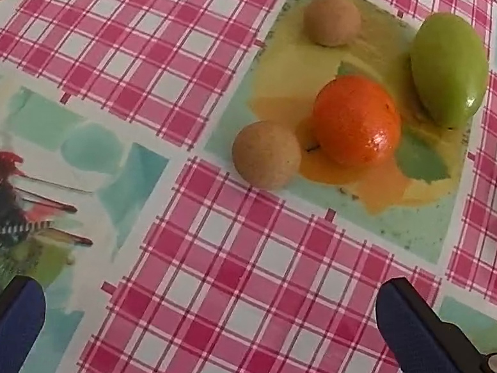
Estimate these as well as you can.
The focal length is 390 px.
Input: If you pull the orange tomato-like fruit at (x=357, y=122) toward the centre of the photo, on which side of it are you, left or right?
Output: left
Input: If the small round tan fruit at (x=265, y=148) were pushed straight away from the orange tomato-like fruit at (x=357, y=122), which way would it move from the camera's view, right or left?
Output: left
